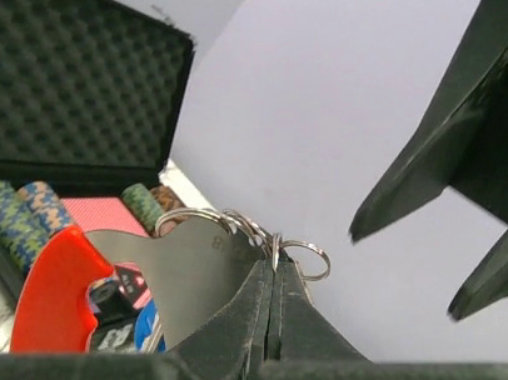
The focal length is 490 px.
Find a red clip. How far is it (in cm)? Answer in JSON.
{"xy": [53, 323], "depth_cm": 16.0}
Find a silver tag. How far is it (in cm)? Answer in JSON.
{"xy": [198, 264], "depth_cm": 15.0}
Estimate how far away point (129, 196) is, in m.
0.629
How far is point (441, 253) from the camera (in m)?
0.728
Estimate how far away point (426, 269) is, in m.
0.738
